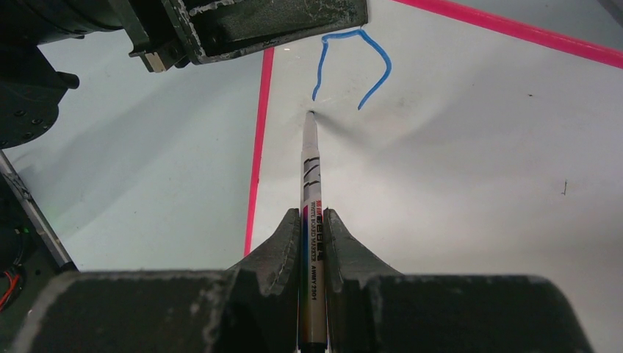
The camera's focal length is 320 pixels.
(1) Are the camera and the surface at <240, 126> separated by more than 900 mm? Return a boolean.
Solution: False
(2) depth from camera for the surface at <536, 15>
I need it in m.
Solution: 0.395 m.
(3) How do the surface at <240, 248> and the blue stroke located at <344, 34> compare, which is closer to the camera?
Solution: The blue stroke located at <344, 34>.
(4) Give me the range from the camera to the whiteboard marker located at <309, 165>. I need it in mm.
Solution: 157 mm.
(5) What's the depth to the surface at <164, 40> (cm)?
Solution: 14.5 cm.
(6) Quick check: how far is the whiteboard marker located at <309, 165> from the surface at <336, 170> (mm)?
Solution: 58 mm.
